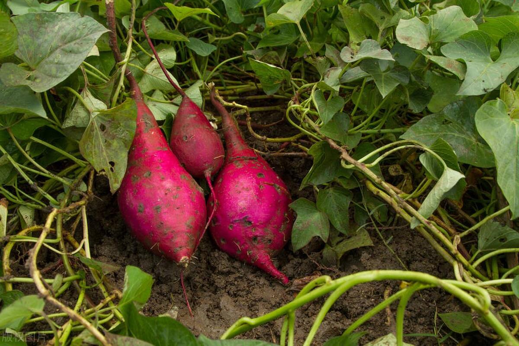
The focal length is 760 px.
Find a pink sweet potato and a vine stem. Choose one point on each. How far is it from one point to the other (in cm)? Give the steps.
Pink sweet potato: at (158, 184), depth ≈ 62.6 cm
Vine stem: at (485, 221), depth ≈ 59.9 cm
Offset across the image ≈ 26.2 cm
Depth offset = 62.6 − 59.9 = 2.7 cm
Distance = √(offset across the image² + depth offset²) = √(26.2² + 2.7²) = 26.3 cm
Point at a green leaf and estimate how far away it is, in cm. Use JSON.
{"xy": [54, 45], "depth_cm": 58.9}
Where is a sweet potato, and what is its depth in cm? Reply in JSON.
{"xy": [249, 204], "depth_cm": 64.1}
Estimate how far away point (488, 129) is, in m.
0.56
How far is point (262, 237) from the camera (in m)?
0.64
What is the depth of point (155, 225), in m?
0.62
